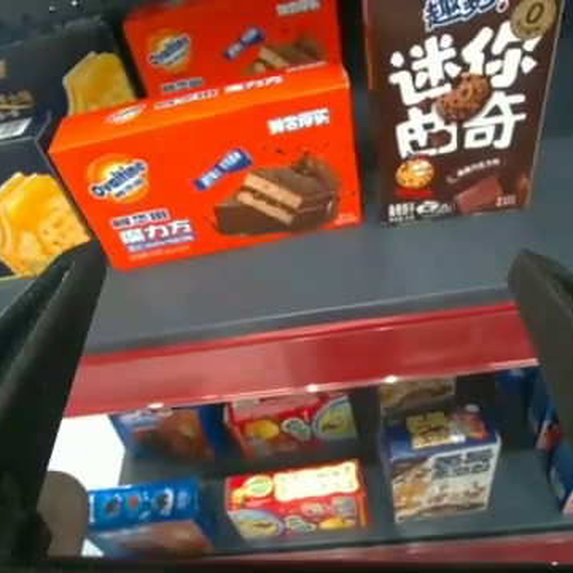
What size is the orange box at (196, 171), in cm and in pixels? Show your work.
True size ~ 17.3 cm
Edges: (74, 197), (353, 140)
Apparent size = sqrt((353 - 74)**2 + (197 - 140)**2) = 285 px
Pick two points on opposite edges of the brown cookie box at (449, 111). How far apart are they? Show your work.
True size ~ 9.2 cm
Edges: (373, 111), (541, 111)
Apparent size = 541 - 373 = 168 px
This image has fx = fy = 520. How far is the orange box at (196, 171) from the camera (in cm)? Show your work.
Depth = focal length * true size / apparent size = 520 * 17.3 / 285 = 31.6 cm
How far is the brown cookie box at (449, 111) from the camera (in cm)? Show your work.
Depth = focal length * true size / apparent size = 520 * 9.2 / 168 = 28.5 cm
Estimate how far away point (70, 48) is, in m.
0.43
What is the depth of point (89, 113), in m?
0.31
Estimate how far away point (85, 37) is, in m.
0.43
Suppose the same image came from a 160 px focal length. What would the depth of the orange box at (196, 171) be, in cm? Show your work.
Depth = focal length * true size / apparent size = 160 * 17.3 / 285 = 9.7 cm
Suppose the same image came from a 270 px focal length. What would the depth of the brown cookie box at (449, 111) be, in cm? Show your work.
Depth = focal length * true size / apparent size = 270 * 9.2 / 168 = 14.8 cm
